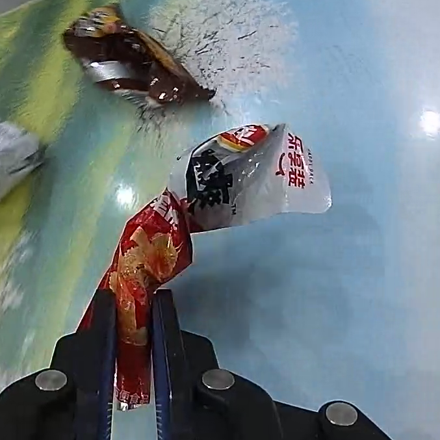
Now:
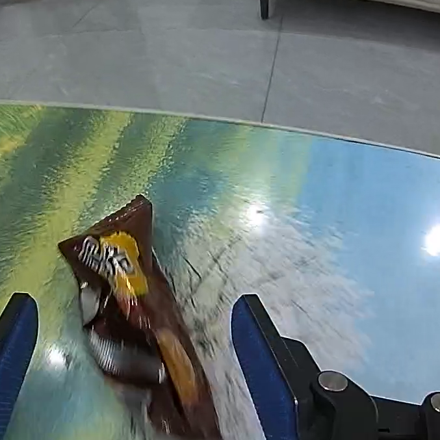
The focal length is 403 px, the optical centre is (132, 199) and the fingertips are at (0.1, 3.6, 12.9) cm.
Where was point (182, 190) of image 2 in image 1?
[141, 0]
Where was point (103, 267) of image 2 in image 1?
[92, 25]
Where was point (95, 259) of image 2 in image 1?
[87, 25]
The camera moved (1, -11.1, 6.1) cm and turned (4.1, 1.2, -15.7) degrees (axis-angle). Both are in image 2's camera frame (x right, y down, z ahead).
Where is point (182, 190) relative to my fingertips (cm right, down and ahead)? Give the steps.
Match in image 1: (141, 0)
Lens distortion: too large to triangulate
Depth by eye ≈ 20.8 cm
Right of the camera = (x - centre x) * depth / focal length = (182 - 132) * 20.8 / 403 = 2.6 cm
Down from the camera = (y - centre y) * depth / focal length = (190 - 199) * 20.8 / 403 = -0.5 cm
From the fingertips = (right, down, depth) - fingertips = (2.6, -0.5, 20.8) - (0.1, 3.6, 12.9) = (2.5, -4.1, 7.9) cm
Between the fingers? no
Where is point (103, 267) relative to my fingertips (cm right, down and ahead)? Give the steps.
Match in image 1: (92, 25)
Lens distortion: too large to triangulate
Depth by eye ≈ 15.4 cm
Right of the camera = (x - centre x) * depth / focal length = (103 - 132) * 15.4 / 403 = -1.1 cm
Down from the camera = (y - centre y) * depth / focal length = (267 - 199) * 15.4 / 403 = 2.6 cm
From the fingertips = (right, down, depth) - fingertips = (-1.1, 2.6, 15.4) - (0.1, 3.6, 12.9) = (-1.2, -1.0, 2.5) cm
Between the fingers? no
